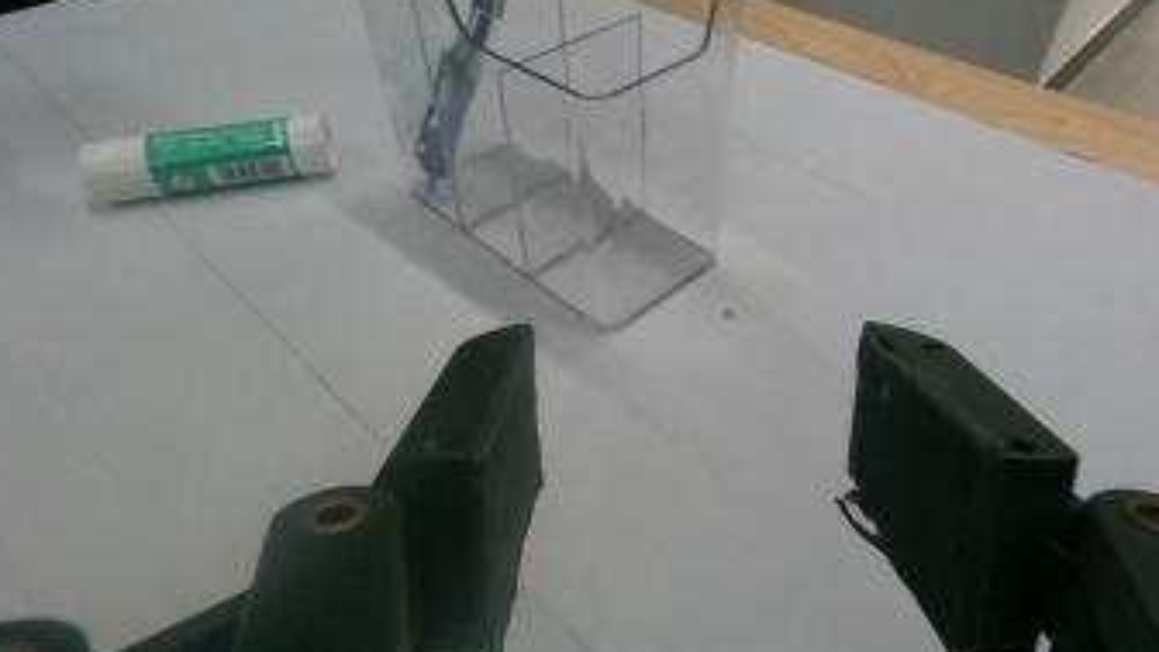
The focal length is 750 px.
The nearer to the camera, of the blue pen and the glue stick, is the blue pen.
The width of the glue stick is 2.4 centimetres.
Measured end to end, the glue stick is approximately 9.5 centimetres.
